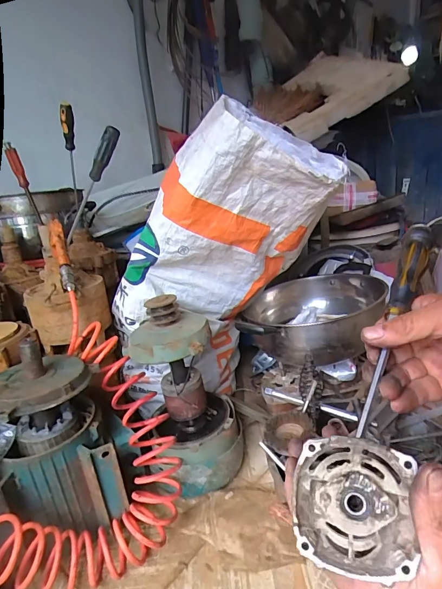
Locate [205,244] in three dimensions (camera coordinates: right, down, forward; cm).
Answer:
(-2.7, -8.4, 60.3)

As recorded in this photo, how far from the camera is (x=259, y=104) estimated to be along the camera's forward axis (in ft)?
6.841

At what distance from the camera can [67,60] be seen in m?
1.284

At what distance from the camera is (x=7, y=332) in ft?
2.157

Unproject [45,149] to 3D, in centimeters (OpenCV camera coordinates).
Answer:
(-75.1, -61.9, 152.7)

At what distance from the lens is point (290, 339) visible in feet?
2.411

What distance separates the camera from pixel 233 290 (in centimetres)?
71.3

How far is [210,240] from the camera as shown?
1.954 feet

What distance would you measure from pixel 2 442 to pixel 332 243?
4.088 feet

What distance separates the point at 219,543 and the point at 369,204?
44.37 inches

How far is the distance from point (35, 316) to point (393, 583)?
668 mm

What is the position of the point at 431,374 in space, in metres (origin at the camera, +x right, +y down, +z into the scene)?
(0.168, 0.064, 0.284)

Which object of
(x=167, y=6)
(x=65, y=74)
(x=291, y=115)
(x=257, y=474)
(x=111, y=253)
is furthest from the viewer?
(x=291, y=115)

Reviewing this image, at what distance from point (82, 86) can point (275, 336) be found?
49.70 inches

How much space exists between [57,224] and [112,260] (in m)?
0.356

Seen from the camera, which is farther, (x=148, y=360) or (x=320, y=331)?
(x=320, y=331)

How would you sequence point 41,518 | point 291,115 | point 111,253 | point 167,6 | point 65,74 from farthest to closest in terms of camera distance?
point 291,115
point 167,6
point 65,74
point 111,253
point 41,518

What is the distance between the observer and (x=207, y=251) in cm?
61.6

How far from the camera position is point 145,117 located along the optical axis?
158.0 centimetres

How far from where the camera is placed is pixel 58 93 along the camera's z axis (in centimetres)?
135.2

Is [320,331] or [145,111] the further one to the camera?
[145,111]

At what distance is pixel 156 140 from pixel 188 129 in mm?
320

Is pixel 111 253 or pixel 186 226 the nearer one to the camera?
pixel 186 226
